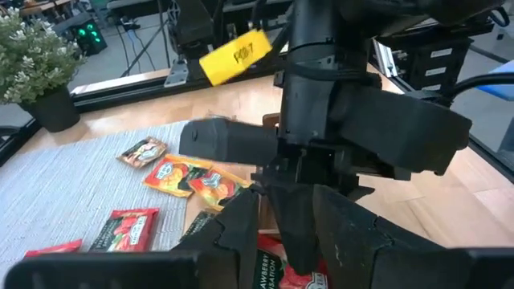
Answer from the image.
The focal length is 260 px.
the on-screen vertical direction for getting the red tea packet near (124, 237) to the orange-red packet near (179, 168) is up
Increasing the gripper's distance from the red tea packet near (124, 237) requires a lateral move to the right.
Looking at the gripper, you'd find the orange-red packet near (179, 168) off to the left in this shot.
